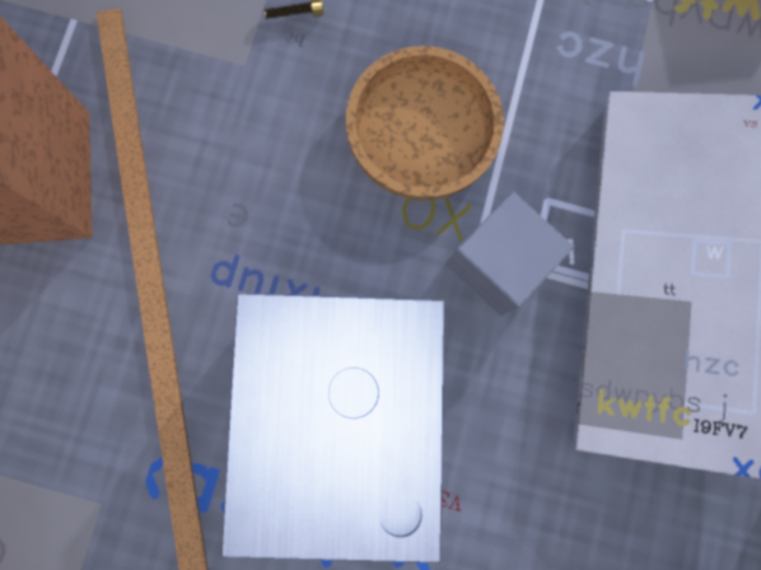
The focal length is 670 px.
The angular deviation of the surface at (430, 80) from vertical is 90°.
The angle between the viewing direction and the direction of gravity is 9°.
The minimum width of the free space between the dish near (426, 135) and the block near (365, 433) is 50 millimeters.
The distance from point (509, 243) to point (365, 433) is 95 millimeters.
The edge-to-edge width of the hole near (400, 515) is 15 millimeters.
